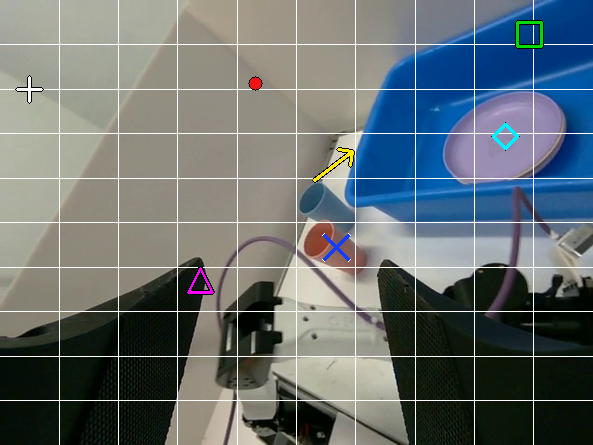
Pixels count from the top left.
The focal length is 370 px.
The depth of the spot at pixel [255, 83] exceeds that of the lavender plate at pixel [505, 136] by 15 in.
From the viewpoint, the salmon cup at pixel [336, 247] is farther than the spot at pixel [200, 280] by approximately 23 in.
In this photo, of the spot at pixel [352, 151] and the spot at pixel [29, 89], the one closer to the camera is the spot at pixel [352, 151].
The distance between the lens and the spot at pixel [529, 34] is 25 in.
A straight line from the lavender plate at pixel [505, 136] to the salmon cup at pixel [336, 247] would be 15 in long.
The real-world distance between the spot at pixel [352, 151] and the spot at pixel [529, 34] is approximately 20 in.
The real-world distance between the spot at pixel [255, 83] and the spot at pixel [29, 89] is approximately 48 in.
